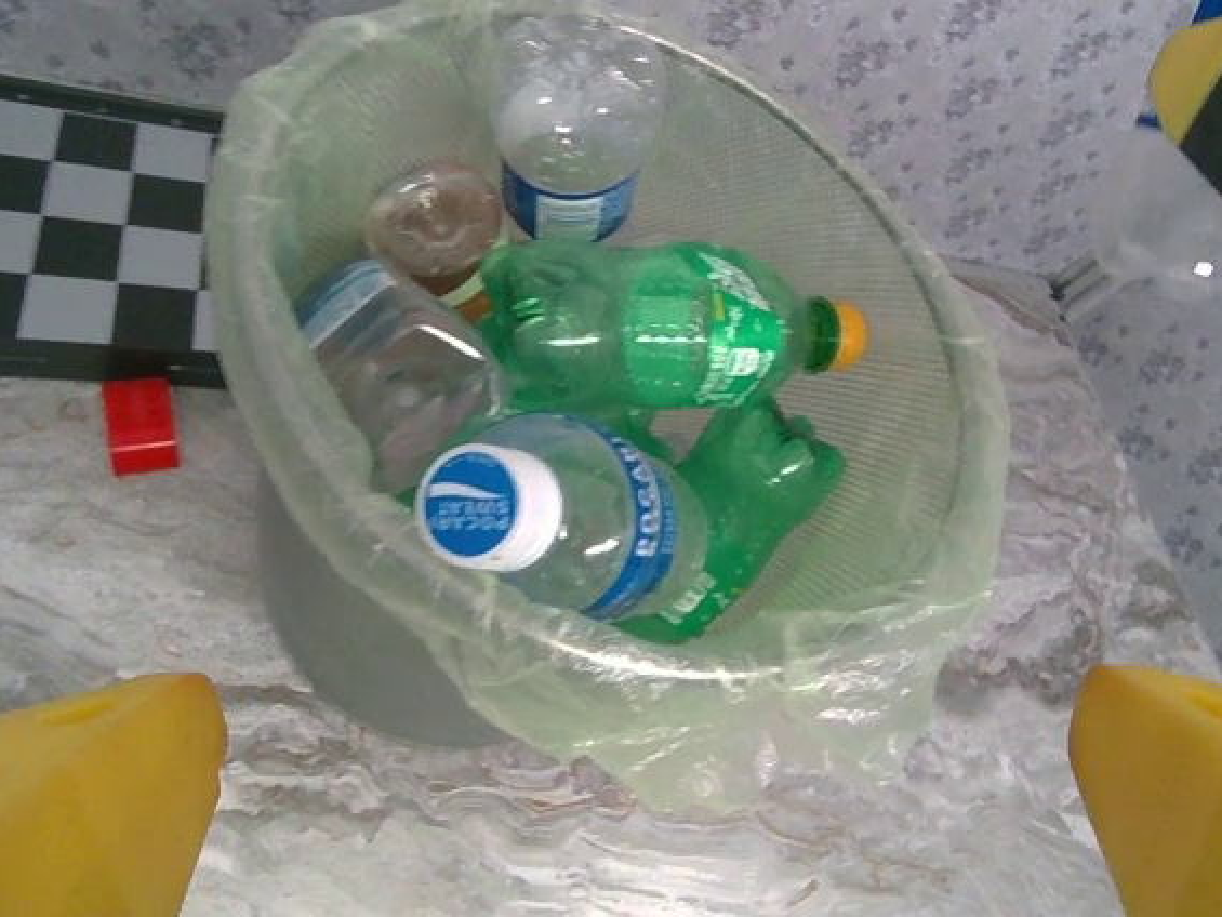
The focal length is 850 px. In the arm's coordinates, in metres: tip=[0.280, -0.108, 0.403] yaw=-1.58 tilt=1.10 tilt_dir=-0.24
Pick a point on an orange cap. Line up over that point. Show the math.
Orange cap: at (853, 338)
Going straight down, the gripper lands at: (295, 913)
Offset right in the picture ≈ 0.154 m
Offset up in the picture ≈ 0.197 m
Picture right, in the arm's axes = (cos(yaw), sin(yaw)) = (cos(-1.58), sin(-1.58)) = (-0.009, -1.000)
Picture up, in the arm's axes = (-sin(yaw), cos(yaw)) = (1.000, -0.009)
Move = offset right × picture right + offset up × picture up = 0.154 × (-0.009, -1.000) + 0.197 × (1.000, -0.009) = (0.196, -0.156) m
Goal = tip + move = (0.280, -0.108) + (0.196, -0.156) = (0.476, -0.264) m
Distance to move = √(0.196² + (-0.156)²) = 0.251 m
Lined up already (within 0.02 m)? 0.251 ≥ 0.02, so no
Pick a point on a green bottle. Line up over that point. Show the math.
Green bottle: at (680, 323)
Going straight down, the gripper lands at: (295, 913)
Offset right in the picture ≈ 0.066 m
Offset up in the picture ≈ 0.167 m
Picture right, in the arm's axes = (cos(yaw), sin(yaw)) = (cos(-1.58), sin(-1.58)) = (-0.009, -1.000)
Picture up, in the arm's axes = (-sin(yaw), cos(yaw)) = (1.000, -0.009)
Move = offset right × picture right + offset up × picture up = 0.066 × (-0.009, -1.000) + 0.167 × (1.000, -0.009) = (0.166, -0.068) m
Goal = tip + move = (0.280, -0.108) + (0.166, -0.068) = (0.446, -0.176) m
Distance to move = √(0.166² + (-0.068)²) = 0.179 m
Lined up already (within 0.02 m)? 0.179 ≥ 0.02, so no
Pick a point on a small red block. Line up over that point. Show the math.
Small red block: at (141, 440)
Going straight down, the gripper lands at: (295, 913)
Offset right in the picture ≈ -0.127 m
Offset up in the picture ≈ 0.211 m
Picture right, in the arm's axes = (cos(yaw), sin(yaw)) = (cos(-1.58), sin(-1.58)) = (-0.009, -1.000)
Picture up, in the arm's axes = (-sin(yaw), cos(yaw)) = (1.000, -0.009)
Move = offset right × picture right + offset up × picture up = -0.127 × (-0.009, -1.000) + 0.211 × (1.000, -0.009) = (0.212, 0.125) m
Goal = tip + move = (0.280, -0.108) + (0.212, 0.125) = (0.492, 0.017) m
Distance to move = √(0.212² + 0.125²) = 0.246 m
Lined up already (within 0.02 m)? 0.246 ≥ 0.02, so no
